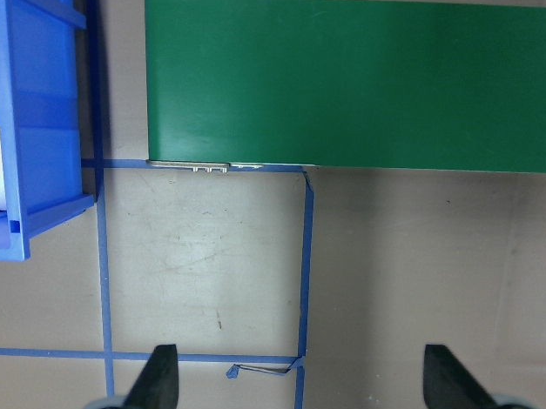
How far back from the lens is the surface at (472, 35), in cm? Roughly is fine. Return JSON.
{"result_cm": 37}
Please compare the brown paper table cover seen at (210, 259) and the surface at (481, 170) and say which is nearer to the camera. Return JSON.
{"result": "surface at (481, 170)"}
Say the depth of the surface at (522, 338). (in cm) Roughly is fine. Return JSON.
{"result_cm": 50}
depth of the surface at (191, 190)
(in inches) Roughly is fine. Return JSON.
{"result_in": 18}
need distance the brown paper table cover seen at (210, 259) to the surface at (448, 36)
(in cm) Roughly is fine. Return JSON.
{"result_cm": 34}
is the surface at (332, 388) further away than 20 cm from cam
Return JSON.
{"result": true}
